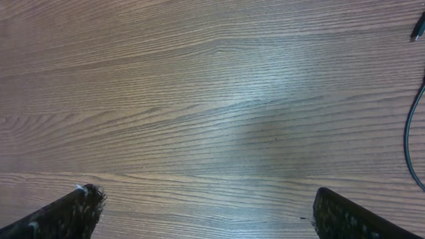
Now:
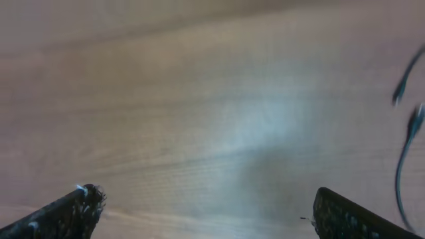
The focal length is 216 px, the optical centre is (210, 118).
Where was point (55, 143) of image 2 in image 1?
[35, 106]
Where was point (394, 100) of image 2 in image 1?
[412, 38]
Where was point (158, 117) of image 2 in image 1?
[143, 72]
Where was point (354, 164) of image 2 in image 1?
[359, 113]
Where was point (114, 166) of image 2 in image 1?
[101, 128]
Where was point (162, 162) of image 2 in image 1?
[151, 121]
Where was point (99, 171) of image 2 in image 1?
[86, 133]
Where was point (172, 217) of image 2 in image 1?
[167, 176]
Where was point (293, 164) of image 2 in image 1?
[292, 117]
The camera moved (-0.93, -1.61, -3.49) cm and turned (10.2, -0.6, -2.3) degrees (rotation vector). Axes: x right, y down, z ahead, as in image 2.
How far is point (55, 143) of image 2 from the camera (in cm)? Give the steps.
Match in image 1: (35, 106)
Lens distortion: small
Without the rotation = (35, 106) rotated by (-10.2, 0.6, 2.3) degrees = (38, 138)
Parallax in x = 38 − 55 = -17 px
Pixels from centre = 38 − 210 = -172 px
Depth = (focal length × move right − pixels from centre × move ahead) / parallax = (216 × (-0.93) − (-172) × (-3.49)) / (-17) = (-200.88 − 600.28) / (-17) = -801.16 / (-17) = 47.1 cm
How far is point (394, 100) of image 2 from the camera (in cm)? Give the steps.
Match in image 1: (412, 38)
Lens distortion: small
Without the rotation = (412, 38) rotated by (-10.2, 0.6, 2.3) degrees = (409, 87)
Parallax in x = 409 − 394 = 15 px
Pixels from centre = 409 − 210 = 199 px
Depth = (focal length × move right − pixels from centre × move ahead) / parallax = (216 × (-0.93) − 199 × (-3.49)) / 15 = (-200.88 − (-694.51)) / 15 = 493.63 / 15 = 32.9 cm
